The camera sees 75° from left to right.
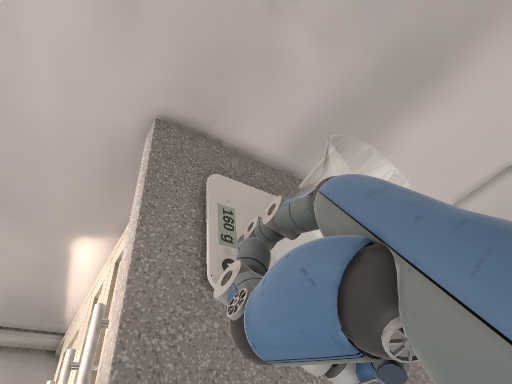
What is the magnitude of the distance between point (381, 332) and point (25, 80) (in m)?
0.500

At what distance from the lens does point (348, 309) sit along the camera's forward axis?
109 millimetres

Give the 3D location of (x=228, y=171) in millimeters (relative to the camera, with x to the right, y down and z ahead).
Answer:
(-40, -30, 486)

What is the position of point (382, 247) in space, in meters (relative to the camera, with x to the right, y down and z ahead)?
(0.044, 0.019, 0.116)

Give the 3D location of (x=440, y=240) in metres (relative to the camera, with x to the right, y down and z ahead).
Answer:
(0.053, 0.014, 0.095)

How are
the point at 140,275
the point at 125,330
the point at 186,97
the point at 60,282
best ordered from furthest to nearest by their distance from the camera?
the point at 60,282 > the point at 186,97 > the point at 140,275 > the point at 125,330

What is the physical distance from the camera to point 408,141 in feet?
1.870

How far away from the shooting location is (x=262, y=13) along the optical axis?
399 mm

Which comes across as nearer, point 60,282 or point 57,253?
point 57,253

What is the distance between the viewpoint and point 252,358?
15.9cm

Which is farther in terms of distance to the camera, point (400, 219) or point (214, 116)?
point (214, 116)

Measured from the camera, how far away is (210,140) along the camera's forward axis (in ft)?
1.718

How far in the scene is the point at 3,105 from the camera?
0.446 metres

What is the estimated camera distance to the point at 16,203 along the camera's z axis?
575mm

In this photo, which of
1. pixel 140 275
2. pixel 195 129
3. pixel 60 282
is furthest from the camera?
pixel 60 282

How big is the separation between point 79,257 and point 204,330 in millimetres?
516

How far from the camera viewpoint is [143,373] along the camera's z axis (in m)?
0.254

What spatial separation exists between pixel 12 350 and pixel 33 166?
2.396ft

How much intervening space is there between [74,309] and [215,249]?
70.8 centimetres

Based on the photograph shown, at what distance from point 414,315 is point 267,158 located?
1.580ft

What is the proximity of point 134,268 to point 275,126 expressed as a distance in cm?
30.8

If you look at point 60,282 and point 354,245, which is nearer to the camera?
point 354,245

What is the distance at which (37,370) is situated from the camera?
0.946 meters
